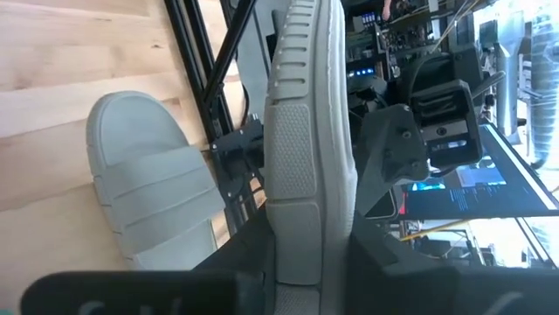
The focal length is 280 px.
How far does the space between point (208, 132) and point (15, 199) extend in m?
0.327

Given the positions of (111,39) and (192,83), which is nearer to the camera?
(111,39)

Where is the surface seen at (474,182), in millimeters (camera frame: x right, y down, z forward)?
(564, 64, 801)

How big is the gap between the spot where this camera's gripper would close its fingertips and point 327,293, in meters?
0.034

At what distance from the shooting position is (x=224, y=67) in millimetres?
525

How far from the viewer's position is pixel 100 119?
223 millimetres

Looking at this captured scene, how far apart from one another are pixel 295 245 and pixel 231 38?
0.483 meters

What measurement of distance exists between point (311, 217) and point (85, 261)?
0.748ft

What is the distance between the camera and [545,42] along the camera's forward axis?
3.626 meters

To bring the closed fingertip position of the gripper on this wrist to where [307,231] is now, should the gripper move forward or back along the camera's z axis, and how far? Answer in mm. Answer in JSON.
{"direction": "back", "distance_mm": 30}

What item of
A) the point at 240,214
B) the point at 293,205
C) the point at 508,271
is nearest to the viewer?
the point at 508,271

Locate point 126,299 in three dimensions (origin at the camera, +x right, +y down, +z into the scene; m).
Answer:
(-0.019, 0.017, 0.035)

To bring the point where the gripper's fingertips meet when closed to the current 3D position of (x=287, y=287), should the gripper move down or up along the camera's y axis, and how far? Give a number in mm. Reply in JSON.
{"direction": "down", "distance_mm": 19}

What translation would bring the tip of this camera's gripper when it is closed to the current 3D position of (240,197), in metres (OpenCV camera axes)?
(-0.096, 0.068, 0.547)

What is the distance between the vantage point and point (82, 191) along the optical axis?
229 mm

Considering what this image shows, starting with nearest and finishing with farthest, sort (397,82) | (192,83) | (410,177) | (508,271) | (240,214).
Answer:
(508,271) < (410,177) < (397,82) < (192,83) < (240,214)

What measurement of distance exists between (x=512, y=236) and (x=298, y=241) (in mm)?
5613

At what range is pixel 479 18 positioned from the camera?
14.719 ft

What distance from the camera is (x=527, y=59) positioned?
12.992 ft

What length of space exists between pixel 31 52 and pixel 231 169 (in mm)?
361

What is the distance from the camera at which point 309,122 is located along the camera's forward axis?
0.081 meters

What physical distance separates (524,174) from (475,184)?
0.398 ft

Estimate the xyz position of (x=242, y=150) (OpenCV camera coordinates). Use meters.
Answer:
(-0.077, -0.020, 0.622)

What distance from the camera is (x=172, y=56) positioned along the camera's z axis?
51.9 cm

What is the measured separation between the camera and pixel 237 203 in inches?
25.32

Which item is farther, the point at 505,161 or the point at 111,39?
the point at 505,161

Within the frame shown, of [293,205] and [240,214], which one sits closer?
[293,205]
